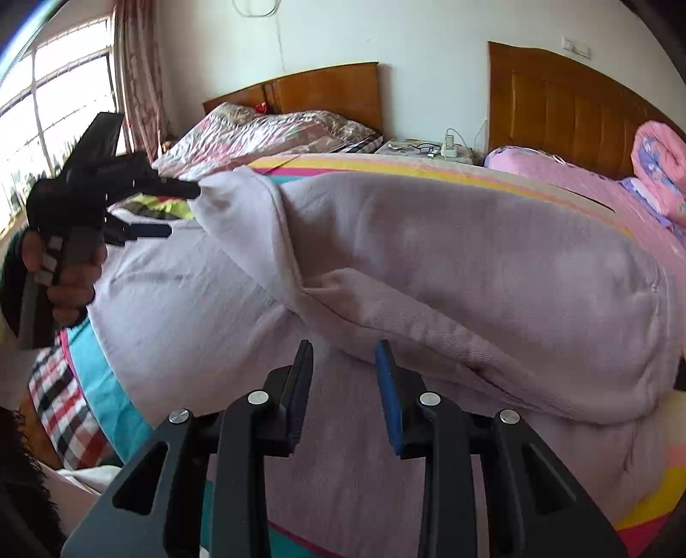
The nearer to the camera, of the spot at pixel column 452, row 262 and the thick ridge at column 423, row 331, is the thick ridge at column 423, row 331.
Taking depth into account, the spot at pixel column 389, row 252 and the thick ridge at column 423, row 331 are seventy-three millimetres apart.
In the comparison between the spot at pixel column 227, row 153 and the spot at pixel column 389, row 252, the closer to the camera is the spot at pixel column 389, row 252.
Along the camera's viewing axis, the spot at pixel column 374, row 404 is one hundred forty-nine millimetres out.
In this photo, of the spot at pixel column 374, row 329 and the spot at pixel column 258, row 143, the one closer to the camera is the spot at pixel column 374, row 329.
